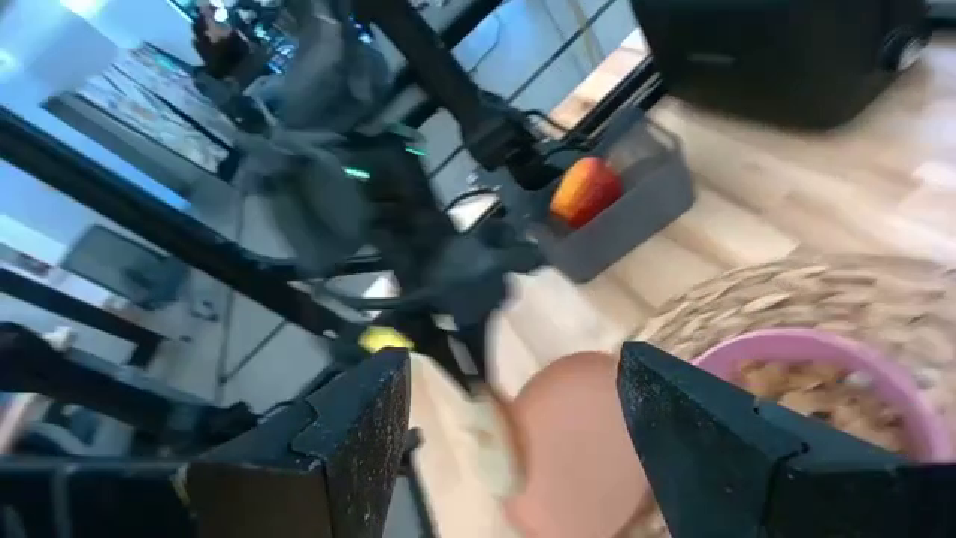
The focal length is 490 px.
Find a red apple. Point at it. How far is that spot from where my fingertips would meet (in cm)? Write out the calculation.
Where the fingertips would meet: at (520, 356), depth ≈ 10.9 cm
Red apple: at (587, 190), depth ≈ 57.5 cm
Ahead = object depth - fingertip depth = 57.5 - 10.9 = 46.6 cm
Right of the fingertips ≈ 12.5 cm
Down from the fingertips ≈ -11.7 cm
Total distance = √(ahead² + right² + down²) = √(46.6² + 12.5² + (-11.7)²) = 49.6 cm
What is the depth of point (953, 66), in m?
0.45
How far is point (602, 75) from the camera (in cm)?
78.9
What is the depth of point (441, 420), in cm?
60.5
